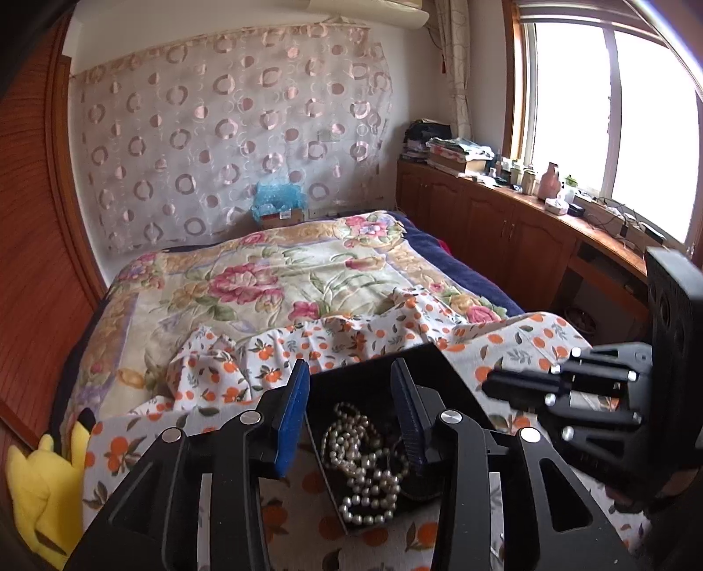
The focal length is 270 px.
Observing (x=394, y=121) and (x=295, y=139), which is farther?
(x=394, y=121)

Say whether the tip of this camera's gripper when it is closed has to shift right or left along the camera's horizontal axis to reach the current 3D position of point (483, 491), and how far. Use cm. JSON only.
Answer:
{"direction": "right", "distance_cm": 3.2}

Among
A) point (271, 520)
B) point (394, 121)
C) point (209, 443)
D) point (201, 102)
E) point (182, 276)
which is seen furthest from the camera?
point (394, 121)

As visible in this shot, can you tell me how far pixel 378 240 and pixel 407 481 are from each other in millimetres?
1116

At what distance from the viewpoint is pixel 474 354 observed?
29.5cm

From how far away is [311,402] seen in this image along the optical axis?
21.6 centimetres

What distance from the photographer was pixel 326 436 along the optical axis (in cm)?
21.2

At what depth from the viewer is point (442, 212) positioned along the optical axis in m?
1.73

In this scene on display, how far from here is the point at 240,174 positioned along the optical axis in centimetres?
161.2

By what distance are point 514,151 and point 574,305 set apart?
1.11 m

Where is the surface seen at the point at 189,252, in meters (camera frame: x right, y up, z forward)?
(-0.761, 0.217, 1.093)

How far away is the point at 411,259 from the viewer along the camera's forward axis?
1.08 metres

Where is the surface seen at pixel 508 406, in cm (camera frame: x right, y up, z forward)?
(16.7, -11.4, 23.7)

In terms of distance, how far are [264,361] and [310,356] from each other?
0.371 ft

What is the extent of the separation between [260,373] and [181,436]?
1.840 feet

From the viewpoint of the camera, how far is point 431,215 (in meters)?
1.85

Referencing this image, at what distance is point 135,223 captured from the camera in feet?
4.62

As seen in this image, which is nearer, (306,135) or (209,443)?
(209,443)

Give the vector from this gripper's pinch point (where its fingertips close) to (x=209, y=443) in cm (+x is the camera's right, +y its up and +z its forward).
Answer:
(-4.5, -1.1, -6.2)

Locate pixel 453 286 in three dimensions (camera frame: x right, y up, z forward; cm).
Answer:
(36.2, 4.4, 91.5)

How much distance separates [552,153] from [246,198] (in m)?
2.18

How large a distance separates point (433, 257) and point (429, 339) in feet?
1.90

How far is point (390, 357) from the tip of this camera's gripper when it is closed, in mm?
100

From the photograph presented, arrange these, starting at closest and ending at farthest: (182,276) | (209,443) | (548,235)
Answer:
(209,443) → (182,276) → (548,235)

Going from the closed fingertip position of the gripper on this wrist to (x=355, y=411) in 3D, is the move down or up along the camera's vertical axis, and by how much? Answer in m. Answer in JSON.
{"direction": "down", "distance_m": 0.067}

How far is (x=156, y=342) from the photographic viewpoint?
0.65m
